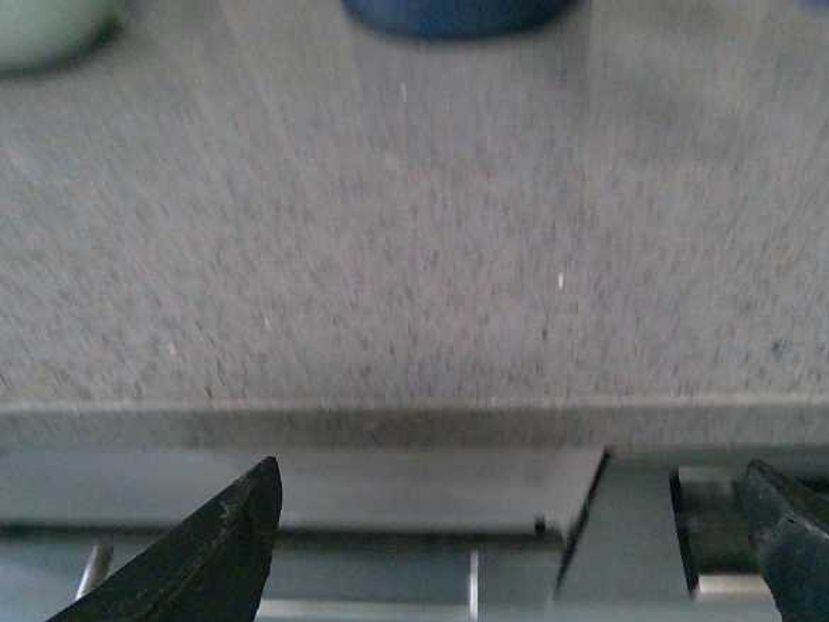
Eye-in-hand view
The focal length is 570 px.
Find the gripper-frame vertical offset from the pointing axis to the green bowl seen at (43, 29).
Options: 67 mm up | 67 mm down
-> 67 mm up
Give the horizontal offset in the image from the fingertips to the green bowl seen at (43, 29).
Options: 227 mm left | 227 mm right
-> 227 mm left
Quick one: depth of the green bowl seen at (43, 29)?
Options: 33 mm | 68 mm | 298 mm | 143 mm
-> 298 mm
